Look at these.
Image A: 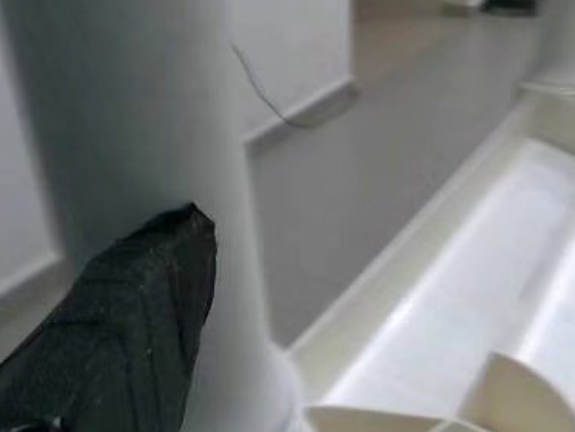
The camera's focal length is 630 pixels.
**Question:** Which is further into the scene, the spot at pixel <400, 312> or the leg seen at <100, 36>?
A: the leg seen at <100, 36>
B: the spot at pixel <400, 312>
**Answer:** B

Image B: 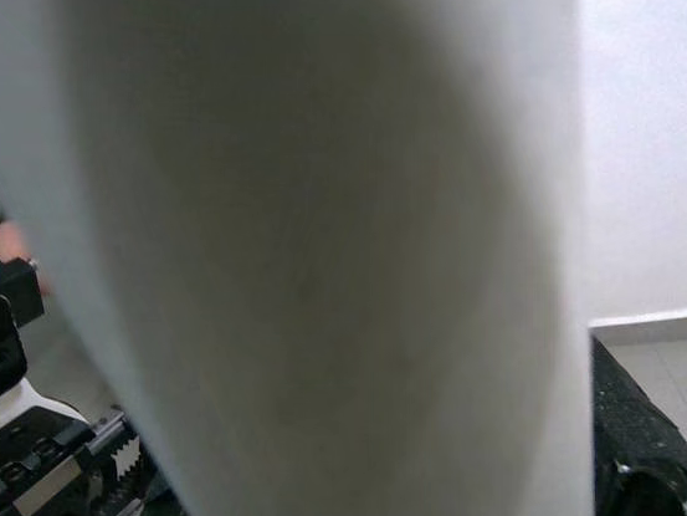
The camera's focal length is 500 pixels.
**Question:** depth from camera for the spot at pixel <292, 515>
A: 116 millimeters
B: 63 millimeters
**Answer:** B

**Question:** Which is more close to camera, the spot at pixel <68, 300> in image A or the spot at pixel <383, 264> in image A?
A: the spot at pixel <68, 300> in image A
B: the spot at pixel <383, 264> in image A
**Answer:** A

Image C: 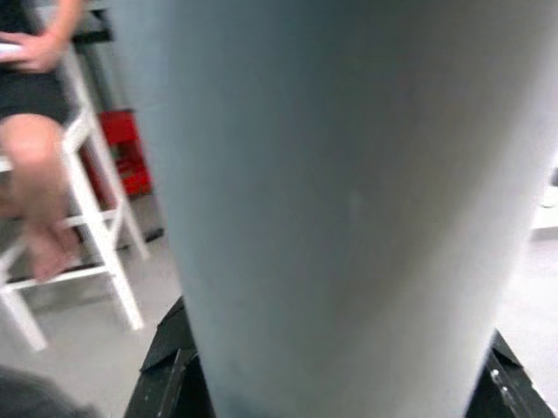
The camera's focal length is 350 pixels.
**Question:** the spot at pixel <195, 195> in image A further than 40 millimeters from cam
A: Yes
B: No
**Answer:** A

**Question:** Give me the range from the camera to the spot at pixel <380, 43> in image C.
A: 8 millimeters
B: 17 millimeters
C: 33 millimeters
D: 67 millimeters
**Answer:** D

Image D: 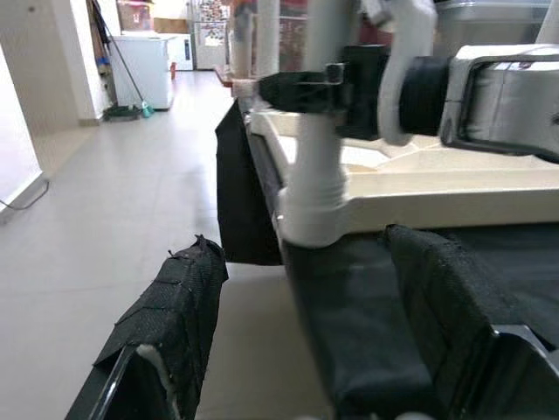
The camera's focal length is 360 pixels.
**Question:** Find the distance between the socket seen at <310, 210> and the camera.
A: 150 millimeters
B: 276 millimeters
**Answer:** B

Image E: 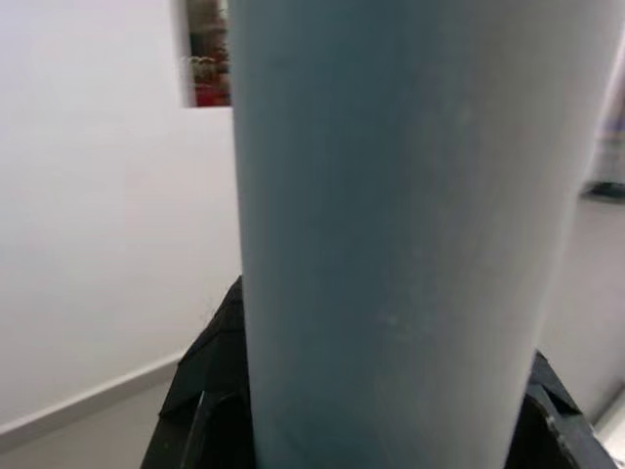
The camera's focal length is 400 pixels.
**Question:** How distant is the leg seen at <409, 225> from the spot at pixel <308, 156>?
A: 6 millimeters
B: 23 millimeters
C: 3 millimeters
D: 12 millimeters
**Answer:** B

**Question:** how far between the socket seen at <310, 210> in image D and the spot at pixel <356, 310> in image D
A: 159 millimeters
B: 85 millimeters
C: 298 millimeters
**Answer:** B

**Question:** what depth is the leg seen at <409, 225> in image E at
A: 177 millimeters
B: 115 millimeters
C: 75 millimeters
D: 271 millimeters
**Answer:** C

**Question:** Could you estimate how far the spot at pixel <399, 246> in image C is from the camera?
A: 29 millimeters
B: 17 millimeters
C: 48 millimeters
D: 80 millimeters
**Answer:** D

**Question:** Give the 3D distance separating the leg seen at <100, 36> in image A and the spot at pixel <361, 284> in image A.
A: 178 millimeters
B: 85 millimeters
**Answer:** A

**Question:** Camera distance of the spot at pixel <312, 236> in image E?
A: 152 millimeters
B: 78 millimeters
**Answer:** B

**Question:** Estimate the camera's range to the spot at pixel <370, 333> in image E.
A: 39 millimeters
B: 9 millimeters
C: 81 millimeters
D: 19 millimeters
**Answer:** C

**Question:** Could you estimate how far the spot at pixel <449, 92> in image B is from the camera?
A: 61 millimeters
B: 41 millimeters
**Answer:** A

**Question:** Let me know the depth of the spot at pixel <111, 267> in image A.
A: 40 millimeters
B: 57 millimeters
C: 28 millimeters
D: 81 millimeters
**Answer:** D

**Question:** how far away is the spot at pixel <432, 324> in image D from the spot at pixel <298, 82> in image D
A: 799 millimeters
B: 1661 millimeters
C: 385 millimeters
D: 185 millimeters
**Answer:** D

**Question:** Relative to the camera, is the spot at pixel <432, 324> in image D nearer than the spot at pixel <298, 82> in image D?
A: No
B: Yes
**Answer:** B

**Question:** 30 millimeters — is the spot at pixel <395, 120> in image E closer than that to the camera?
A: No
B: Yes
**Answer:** A

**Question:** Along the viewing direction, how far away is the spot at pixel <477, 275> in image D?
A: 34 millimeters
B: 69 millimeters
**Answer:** B

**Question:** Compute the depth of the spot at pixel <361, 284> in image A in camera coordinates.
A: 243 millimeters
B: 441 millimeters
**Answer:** A

